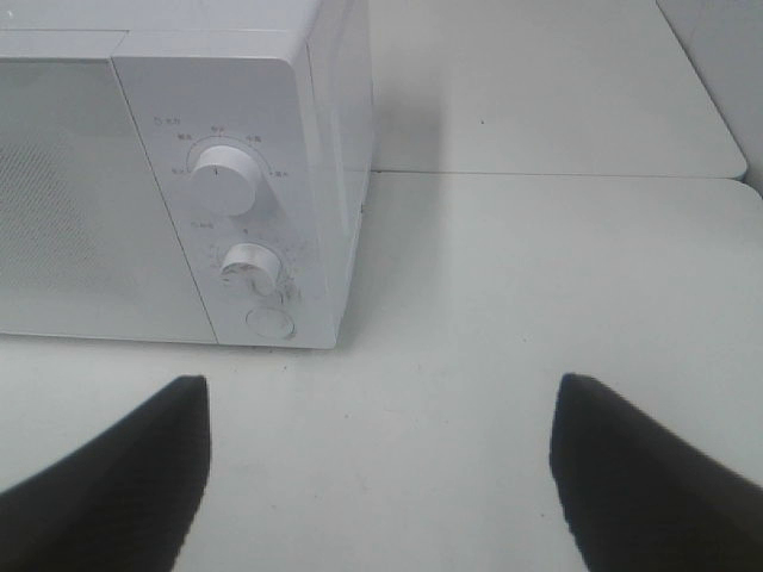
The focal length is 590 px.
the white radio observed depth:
34.1 cm
